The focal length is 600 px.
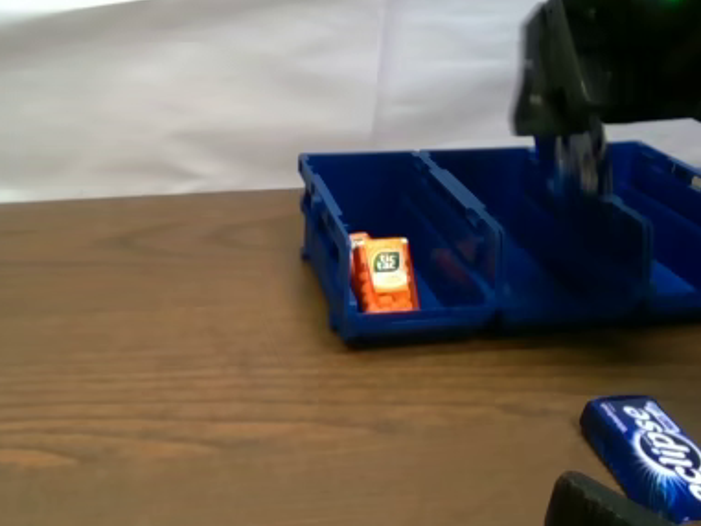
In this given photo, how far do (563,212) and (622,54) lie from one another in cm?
18.2

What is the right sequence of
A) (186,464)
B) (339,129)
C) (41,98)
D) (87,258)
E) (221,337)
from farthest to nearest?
(339,129) > (41,98) > (87,258) > (221,337) > (186,464)

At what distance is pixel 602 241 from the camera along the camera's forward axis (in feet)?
1.468

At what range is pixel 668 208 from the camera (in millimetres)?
519

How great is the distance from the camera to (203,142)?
1.894 feet

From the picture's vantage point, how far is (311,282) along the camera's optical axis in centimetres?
47.3

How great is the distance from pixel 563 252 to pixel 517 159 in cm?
9.3

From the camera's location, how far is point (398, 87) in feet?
1.987

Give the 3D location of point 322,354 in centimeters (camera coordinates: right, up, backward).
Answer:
(-1.9, -6.0, -39.5)

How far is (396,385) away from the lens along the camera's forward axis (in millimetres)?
375

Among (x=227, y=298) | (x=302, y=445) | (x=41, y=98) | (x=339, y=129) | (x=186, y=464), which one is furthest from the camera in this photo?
(x=339, y=129)

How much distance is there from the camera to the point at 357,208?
0.512 m

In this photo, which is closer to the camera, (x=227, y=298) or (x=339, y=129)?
(x=227, y=298)

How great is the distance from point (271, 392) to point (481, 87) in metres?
0.411

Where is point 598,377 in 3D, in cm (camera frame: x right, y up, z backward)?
(15.3, -7.3, -40.2)

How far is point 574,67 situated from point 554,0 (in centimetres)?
3.8

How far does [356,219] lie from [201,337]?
181 mm

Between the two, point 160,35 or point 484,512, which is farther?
point 160,35

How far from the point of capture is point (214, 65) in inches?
21.48

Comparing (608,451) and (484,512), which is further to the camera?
(608,451)

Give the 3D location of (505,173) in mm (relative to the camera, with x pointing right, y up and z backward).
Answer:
(127, 75, -536)

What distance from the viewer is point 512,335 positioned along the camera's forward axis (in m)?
0.432

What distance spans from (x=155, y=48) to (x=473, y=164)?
0.976 ft
